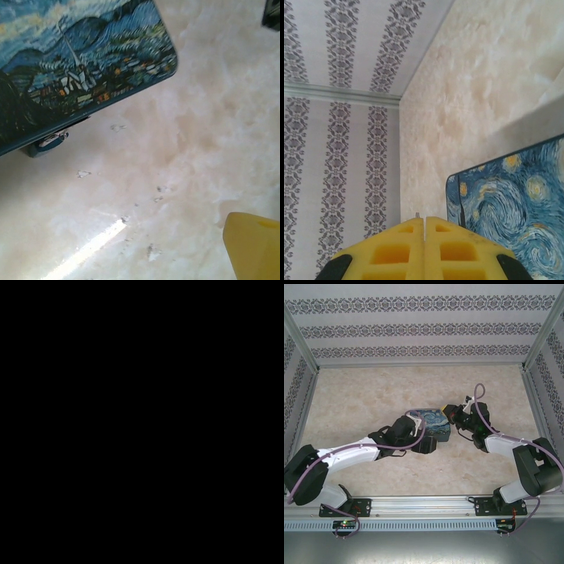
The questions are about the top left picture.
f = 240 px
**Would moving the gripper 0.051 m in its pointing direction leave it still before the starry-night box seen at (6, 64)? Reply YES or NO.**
NO

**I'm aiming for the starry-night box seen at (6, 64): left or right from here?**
I'm going with left.

